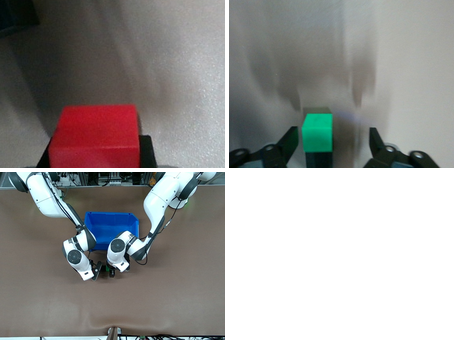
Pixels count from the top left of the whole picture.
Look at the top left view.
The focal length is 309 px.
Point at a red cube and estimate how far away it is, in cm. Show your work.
Pixel: (95, 162)
Edge pixels: (49, 163), (139, 160)
Span in the image = √((139 − 49)² + (163 − 160)²) = 90 px
Real span ≈ 3.5 cm
Depth = focal length × real span ÷ span in the image = 309 × 3.5 ÷ 90 = 12.0 cm
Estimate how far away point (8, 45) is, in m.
0.167
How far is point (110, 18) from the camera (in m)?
0.163
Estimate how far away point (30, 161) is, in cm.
17.1
